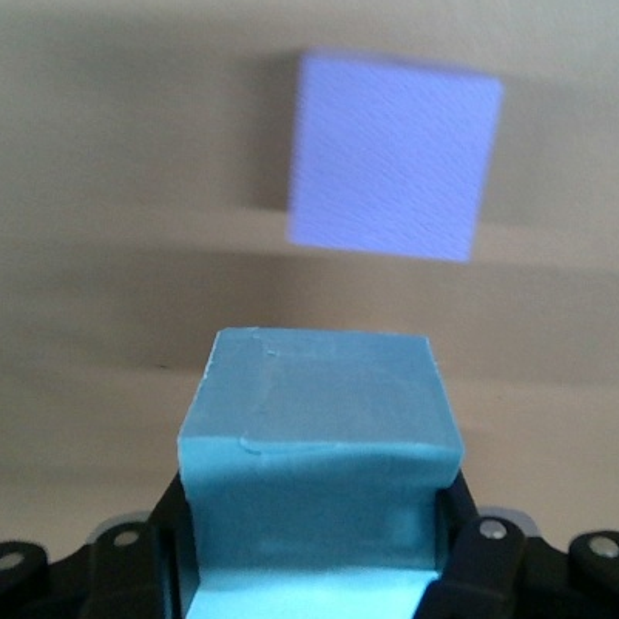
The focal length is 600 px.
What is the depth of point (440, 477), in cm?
12.8
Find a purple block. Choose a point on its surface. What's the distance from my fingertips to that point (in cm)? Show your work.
Where the fingertips would meet: at (322, 476), depth: about 16.4 cm
Purple block: at (394, 173), depth: about 19.3 cm
Ahead = object depth - fingertip depth = 19.3 - 16.4 = 2.9 cm
Right of the fingertips: about 2.1 cm
Down from the fingertips: about -8.7 cm
Straight-line distance = sqrt(ahead^2 + right^2 + down^2) = sqrt(2.9^2 + 2.1^2 + (-8.7)^2) = 9.4 cm
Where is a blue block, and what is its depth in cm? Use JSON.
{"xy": [321, 466], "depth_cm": 12.6}
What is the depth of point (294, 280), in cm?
27.1
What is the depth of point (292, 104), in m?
0.239
